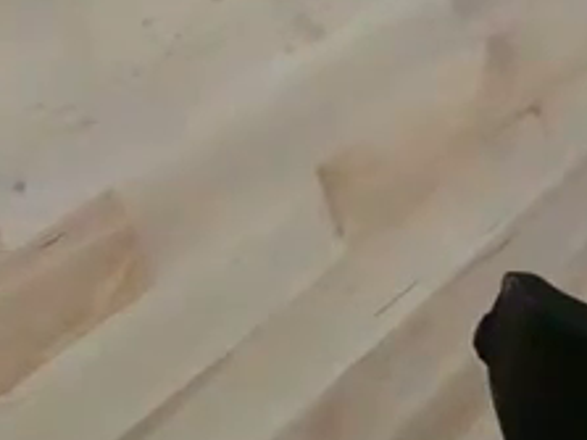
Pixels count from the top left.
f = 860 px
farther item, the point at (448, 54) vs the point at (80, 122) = point at (448, 54)
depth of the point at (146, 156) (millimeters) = 335
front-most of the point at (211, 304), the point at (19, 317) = point at (19, 317)
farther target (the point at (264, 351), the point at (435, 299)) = point at (435, 299)
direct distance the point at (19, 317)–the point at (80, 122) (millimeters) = 77
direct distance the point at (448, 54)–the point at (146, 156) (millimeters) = 184
